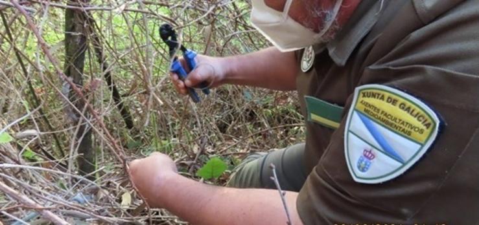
- Tell me the distance between the camera and the blue tool handle at x=193, y=65.
- 1.59 m.
- how wide the pruning shear is?
- 0.06 m.
- what depth is the pruning shear at
- 1.56 m.
